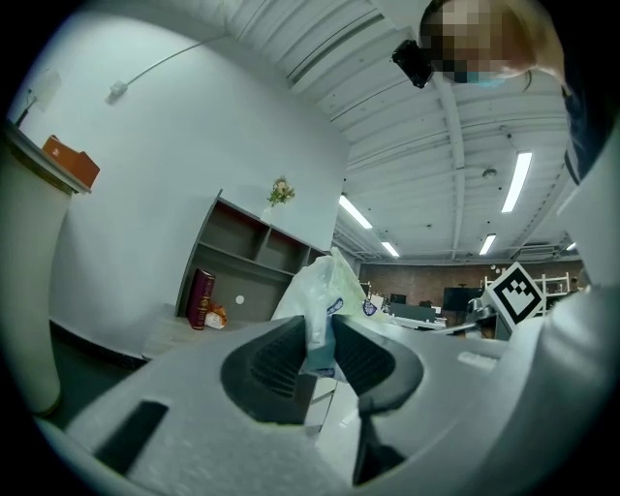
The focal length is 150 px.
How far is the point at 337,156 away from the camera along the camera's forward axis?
60.14 inches

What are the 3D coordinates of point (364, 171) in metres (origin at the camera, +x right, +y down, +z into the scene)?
(0.865, -1.234, 2.192)

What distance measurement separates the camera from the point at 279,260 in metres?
0.969

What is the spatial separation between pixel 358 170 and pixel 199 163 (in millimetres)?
2237

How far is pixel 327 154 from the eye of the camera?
140.5 cm

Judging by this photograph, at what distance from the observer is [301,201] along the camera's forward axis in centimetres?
112.9

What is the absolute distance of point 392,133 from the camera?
1435 millimetres

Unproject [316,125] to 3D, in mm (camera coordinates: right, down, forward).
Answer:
(42, -1300, 1306)

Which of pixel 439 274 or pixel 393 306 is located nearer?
pixel 393 306

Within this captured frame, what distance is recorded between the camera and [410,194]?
2330mm

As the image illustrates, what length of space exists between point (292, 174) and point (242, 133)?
47.0 centimetres

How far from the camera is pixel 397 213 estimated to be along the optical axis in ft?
9.766

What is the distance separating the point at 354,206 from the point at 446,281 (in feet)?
15.071

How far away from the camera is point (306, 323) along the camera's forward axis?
0.339 feet

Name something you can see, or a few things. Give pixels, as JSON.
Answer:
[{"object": "tissue pack", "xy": [320, 291]}]

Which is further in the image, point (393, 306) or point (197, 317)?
point (393, 306)

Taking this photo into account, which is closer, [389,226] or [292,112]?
[292,112]

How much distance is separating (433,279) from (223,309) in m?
6.021
